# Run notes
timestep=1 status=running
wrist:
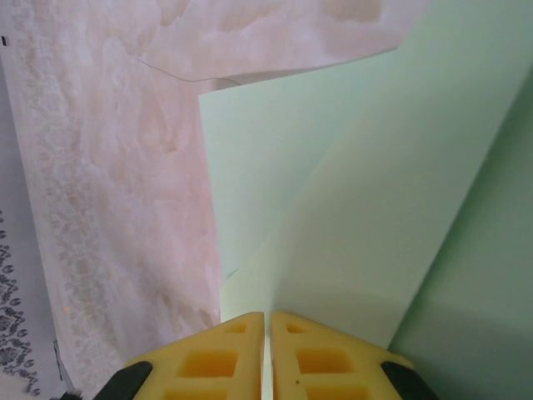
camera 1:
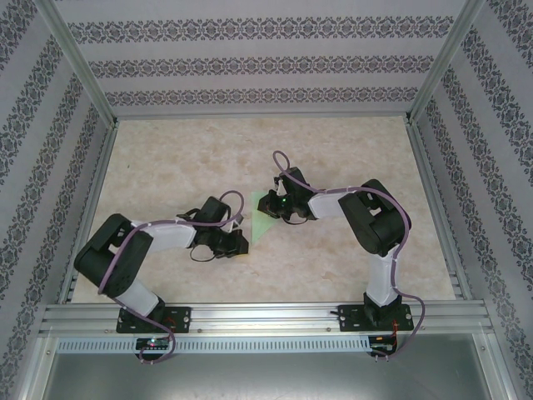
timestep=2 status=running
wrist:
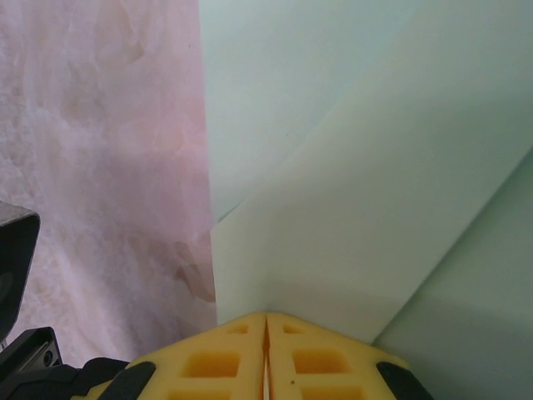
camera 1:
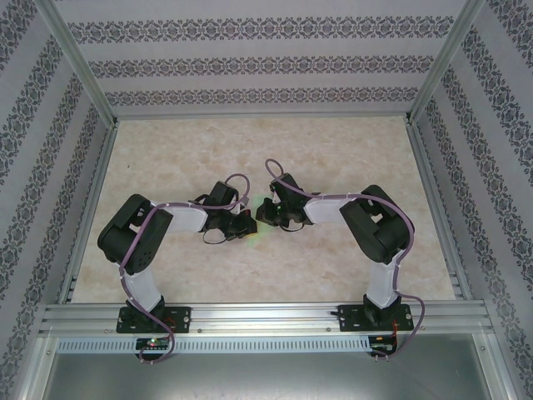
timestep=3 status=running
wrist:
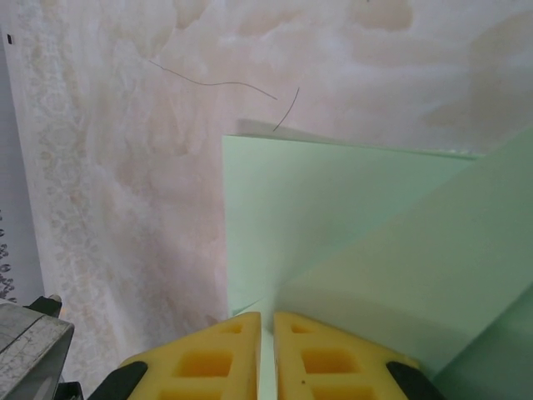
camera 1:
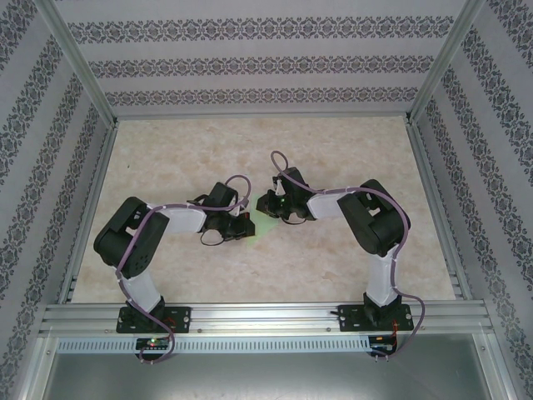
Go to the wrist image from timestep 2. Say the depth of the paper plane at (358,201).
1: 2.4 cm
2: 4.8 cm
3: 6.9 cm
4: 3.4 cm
3: 6.9 cm
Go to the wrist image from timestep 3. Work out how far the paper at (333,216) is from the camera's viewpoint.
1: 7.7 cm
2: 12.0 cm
1: 7.7 cm
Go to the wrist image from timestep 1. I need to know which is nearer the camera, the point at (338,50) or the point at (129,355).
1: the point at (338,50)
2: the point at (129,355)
1: the point at (338,50)
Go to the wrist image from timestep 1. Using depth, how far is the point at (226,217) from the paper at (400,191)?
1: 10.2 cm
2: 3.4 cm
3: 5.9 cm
3: 5.9 cm
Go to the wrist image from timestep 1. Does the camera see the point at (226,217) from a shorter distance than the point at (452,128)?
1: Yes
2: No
2: No
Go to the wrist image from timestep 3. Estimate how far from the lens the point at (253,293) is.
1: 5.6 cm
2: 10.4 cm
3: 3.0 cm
2: 10.4 cm
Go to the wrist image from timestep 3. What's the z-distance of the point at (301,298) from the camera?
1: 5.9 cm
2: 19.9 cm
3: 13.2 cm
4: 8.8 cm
4: 8.8 cm
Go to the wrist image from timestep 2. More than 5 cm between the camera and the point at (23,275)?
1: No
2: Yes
2: Yes
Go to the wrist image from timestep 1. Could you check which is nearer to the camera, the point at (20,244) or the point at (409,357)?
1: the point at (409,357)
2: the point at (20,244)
1: the point at (409,357)
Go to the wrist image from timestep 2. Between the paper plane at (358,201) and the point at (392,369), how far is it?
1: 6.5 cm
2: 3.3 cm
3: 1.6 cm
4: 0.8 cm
2: 3.3 cm
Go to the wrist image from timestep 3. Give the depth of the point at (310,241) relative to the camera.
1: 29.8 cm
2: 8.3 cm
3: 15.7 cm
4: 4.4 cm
2: 8.3 cm
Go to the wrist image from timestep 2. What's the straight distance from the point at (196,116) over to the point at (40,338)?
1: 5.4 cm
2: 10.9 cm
2: 10.9 cm
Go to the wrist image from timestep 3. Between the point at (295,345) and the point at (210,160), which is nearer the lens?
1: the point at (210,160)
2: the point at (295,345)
2: the point at (295,345)
